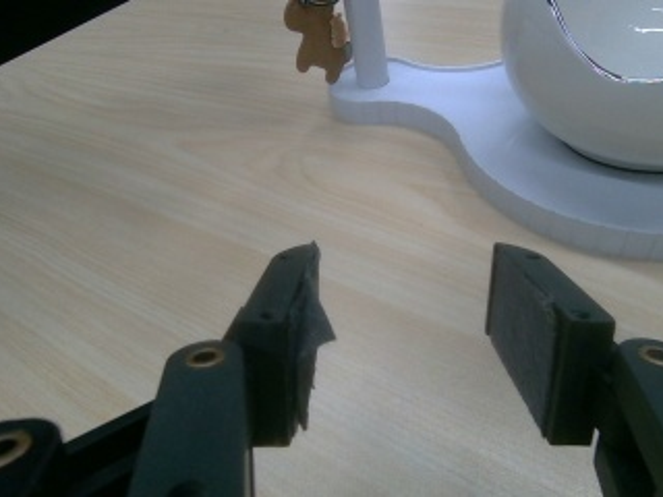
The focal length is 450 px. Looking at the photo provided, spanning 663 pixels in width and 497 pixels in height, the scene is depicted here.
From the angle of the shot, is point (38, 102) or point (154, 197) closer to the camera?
point (154, 197)

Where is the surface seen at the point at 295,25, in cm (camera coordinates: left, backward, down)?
(2.0, -25.3, -12.4)

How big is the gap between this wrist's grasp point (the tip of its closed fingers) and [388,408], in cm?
6.8

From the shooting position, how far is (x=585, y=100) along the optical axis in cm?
15.8

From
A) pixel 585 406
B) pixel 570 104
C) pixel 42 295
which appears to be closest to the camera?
pixel 585 406

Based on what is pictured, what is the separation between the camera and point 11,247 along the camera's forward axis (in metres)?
0.26

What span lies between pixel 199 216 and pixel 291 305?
18.5 cm

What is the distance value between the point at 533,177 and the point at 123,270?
0.20 metres

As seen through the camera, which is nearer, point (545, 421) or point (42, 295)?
point (545, 421)

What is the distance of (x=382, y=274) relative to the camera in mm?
198

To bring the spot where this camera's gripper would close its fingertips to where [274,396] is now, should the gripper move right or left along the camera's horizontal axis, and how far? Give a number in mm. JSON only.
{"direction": "left", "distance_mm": 26}

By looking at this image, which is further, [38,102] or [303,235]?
[38,102]

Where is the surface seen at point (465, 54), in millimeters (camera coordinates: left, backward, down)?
(-95, -314, -138)

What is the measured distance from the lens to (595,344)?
6.9cm

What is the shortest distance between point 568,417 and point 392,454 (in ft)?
0.28

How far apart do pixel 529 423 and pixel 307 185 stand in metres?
0.16

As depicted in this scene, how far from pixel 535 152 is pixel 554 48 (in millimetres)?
63

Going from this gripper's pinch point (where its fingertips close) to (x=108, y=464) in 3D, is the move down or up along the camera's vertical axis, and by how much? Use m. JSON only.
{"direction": "down", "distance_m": 0.024}

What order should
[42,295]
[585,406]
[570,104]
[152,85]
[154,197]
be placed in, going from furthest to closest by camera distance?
[152,85] > [154,197] > [42,295] > [570,104] > [585,406]

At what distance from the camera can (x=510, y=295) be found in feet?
0.30

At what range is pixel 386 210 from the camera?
0.22 metres

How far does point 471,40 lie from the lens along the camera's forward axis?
326mm

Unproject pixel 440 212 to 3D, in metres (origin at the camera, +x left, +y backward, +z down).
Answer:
(-0.053, -0.216, -0.018)

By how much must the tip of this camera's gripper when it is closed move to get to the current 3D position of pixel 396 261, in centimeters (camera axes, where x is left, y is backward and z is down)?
(-1.3, -9.0, 0.0)

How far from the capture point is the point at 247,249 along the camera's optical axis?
0.22m

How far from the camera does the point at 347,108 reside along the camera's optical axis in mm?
276

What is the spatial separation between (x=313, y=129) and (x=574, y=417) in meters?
0.24
